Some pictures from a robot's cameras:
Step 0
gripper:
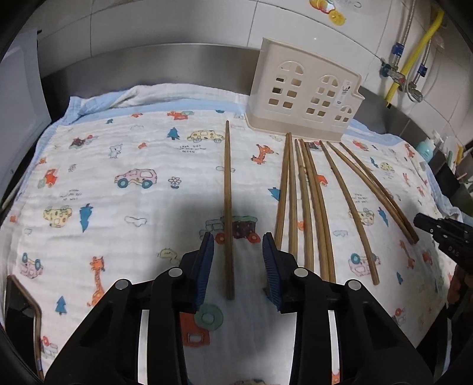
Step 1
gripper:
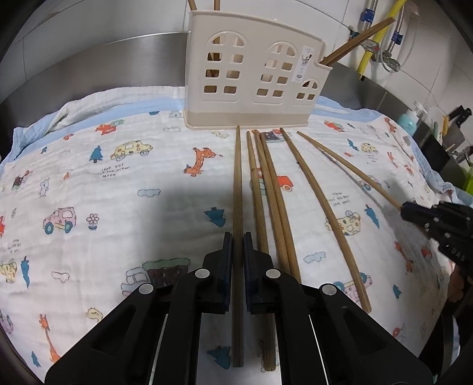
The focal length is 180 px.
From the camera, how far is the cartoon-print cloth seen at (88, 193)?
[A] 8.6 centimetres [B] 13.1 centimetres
B
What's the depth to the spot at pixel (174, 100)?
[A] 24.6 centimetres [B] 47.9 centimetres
A
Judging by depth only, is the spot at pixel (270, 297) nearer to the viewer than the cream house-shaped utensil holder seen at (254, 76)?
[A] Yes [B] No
A
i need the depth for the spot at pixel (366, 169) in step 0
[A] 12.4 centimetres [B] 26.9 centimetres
B
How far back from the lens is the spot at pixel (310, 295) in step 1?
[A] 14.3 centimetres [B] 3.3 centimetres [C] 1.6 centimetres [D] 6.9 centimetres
D
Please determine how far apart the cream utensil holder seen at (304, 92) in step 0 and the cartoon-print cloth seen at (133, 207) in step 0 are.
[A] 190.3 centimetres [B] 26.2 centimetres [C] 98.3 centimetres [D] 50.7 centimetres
B
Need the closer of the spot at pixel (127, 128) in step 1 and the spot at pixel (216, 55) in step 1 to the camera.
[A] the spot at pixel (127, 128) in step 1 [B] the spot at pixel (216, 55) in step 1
B
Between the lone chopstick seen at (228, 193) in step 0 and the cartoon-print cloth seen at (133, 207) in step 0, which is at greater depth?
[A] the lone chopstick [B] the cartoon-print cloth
A
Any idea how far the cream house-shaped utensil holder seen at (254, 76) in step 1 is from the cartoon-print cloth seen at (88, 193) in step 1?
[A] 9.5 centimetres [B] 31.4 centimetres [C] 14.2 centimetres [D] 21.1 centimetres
D
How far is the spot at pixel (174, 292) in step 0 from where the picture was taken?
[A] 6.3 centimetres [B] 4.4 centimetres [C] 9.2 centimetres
A
